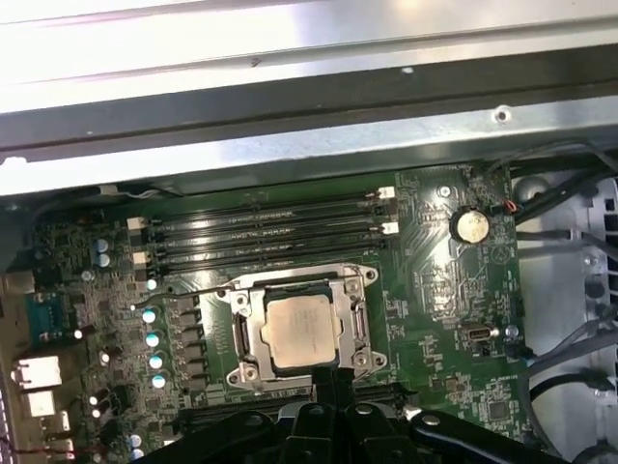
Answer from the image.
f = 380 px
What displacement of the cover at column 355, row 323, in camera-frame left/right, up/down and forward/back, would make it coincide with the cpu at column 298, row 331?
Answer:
3.5 cm left, then 0.4 cm down, then 0.3 cm back.
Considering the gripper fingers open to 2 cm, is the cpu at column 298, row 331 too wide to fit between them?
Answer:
Yes.
